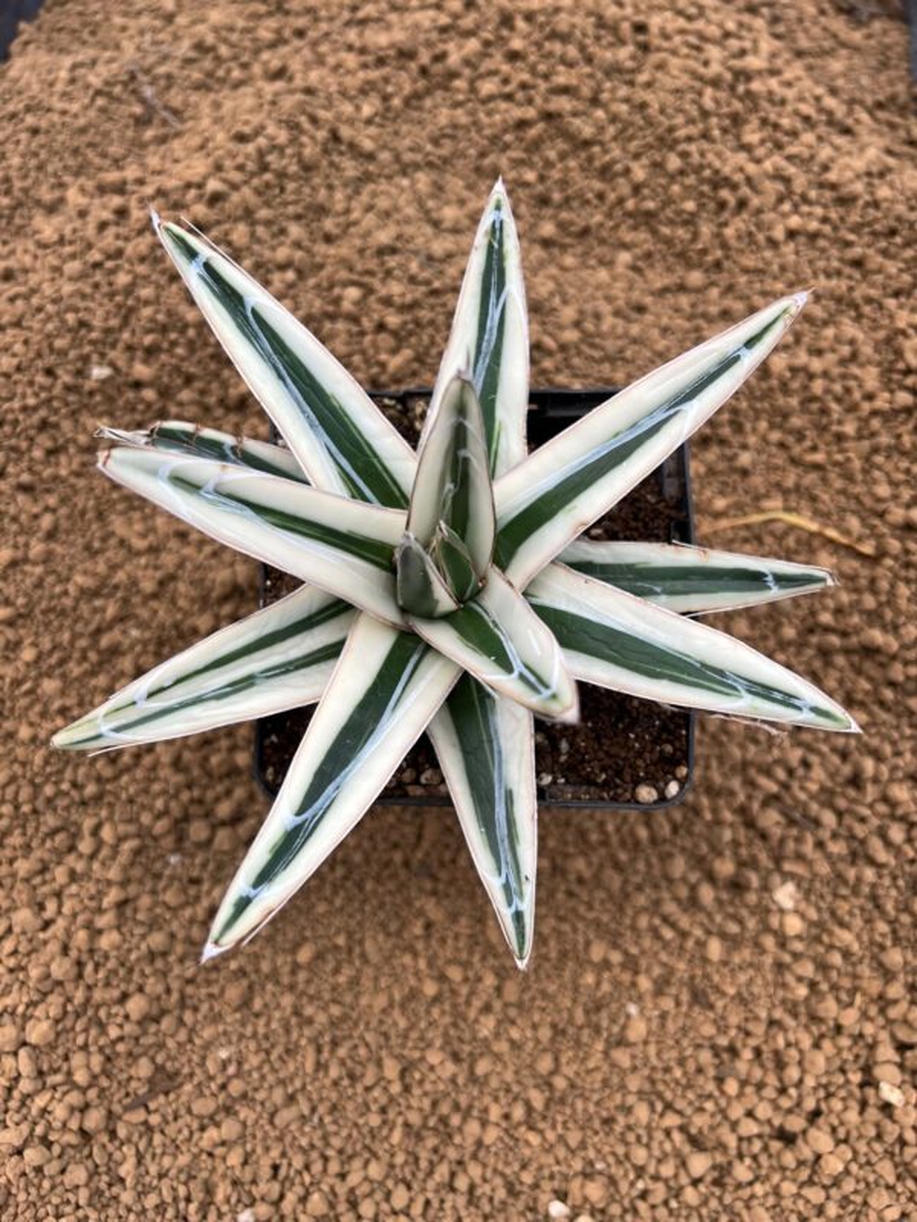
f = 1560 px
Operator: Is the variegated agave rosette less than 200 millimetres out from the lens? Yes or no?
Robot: no
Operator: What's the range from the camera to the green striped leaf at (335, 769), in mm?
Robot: 267
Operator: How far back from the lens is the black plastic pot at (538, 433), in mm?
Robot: 361
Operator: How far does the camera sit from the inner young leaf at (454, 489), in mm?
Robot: 253
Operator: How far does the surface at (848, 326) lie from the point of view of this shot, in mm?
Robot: 393
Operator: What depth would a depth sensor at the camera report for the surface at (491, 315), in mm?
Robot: 284
